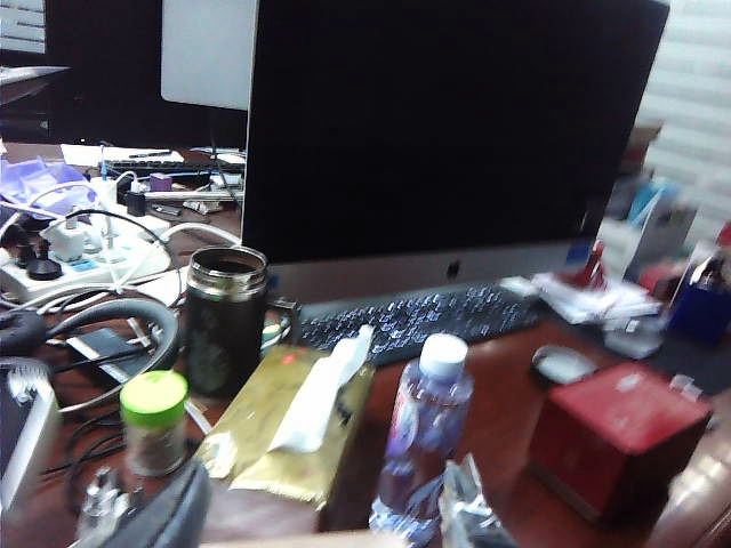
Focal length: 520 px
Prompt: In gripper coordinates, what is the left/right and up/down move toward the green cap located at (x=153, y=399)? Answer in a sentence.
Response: To center the green cap located at (x=153, y=399) on the tool axis, the gripper moves 17.9 cm left and 23.7 cm down.

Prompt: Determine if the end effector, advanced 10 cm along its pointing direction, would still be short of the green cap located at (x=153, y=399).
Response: yes

